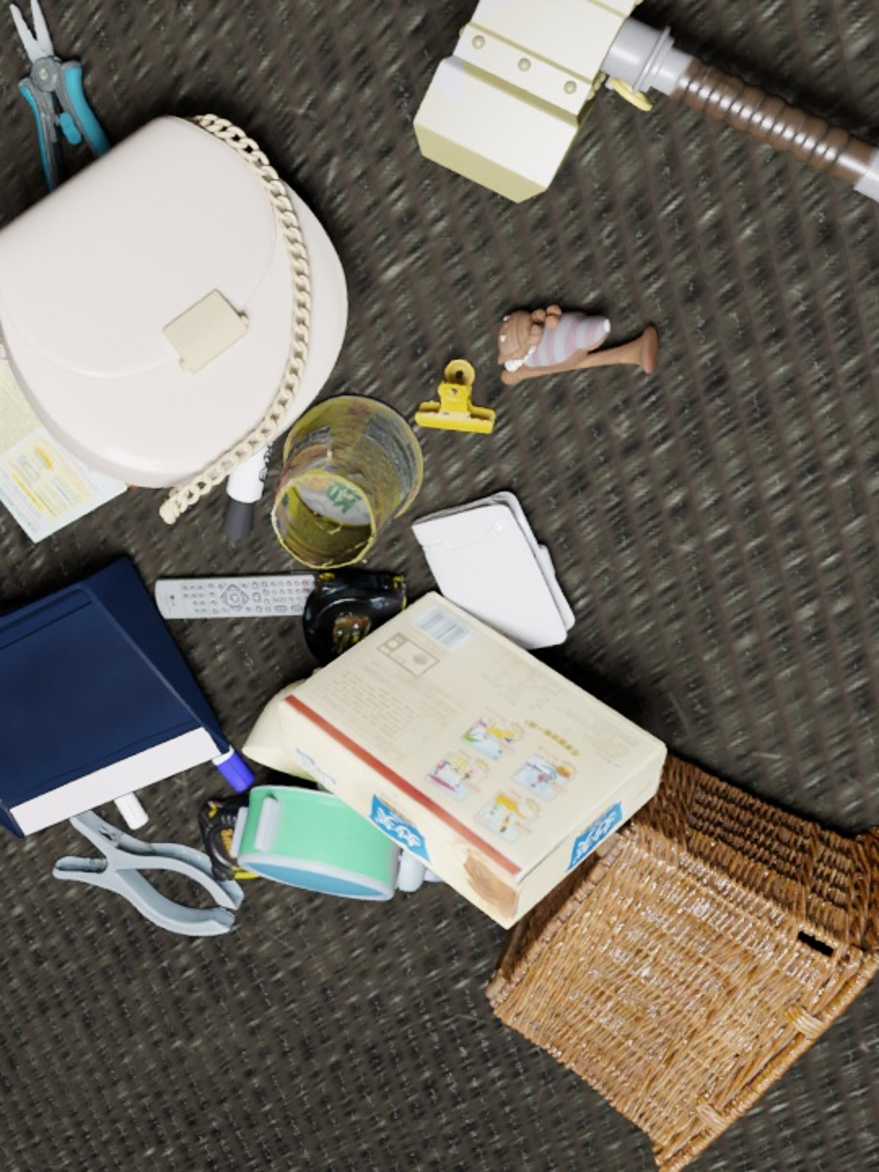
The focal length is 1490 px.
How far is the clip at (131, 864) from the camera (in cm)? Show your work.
Edges: (56, 861), (233, 927)
Actual span across the view ≈ 16.0 cm
Span in the image = sqrt((233 - 56)^2 + (927 - 861)^2) = 189 px
Depth = focal length * actual span / span in the image = 1490 * 16.0 / 189 = 126.1 cm
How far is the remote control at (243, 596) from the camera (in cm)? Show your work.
Edges: (154, 595), (314, 588)
Actual span across the view ≈ 12.0 cm
Span in the image = sqrt((314 - 154)^2 + (595 - 588)^2) = 160 px
Depth = focal length * actual span / span in the image = 1490 * 12.0 / 160 = 111.8 cm
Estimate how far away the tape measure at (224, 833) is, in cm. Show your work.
Edges: (222, 796), (232, 879)
Actual span across the view ≈ 6.7 cm
Span in the image = sqrt((232 - 222)^2 + (879 - 796)^2) = 84 px
Depth = focal length * actual span / span in the image = 1490 * 6.7 / 84 = 118.8 cm
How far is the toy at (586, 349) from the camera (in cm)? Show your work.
Edges: (497, 348), (657, 334)
Actual span across the view ≈ 10.2 cm
Span in the image = sqrt((657 - 497)^2 + (348 - 334)^2) = 161 px
Depth = focal length * actual span / span in the image = 1490 * 10.2 / 161 = 94.4 cm
